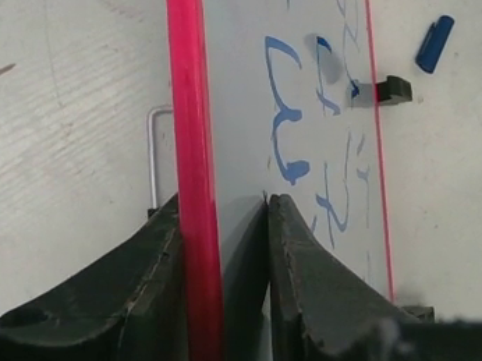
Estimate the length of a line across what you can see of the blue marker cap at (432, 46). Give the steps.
True span ≈ 4.3 cm
Endpoints: (422, 70), (446, 15)
Span in the image = √((446 − 422)² + (70 − 15)²) = 60 px
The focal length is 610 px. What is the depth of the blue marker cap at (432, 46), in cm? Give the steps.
Depth = focal length × true span ÷ span in the image = 610 × 4.3 ÷ 60 = 43.7 cm
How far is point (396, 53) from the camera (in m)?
0.420
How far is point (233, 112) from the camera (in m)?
0.134
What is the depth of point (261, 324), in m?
0.136
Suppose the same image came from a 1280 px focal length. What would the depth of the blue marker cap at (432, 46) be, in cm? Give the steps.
Depth = focal length × true span ÷ span in the image = 1280 × 4.3 ÷ 60 = 91.7 cm
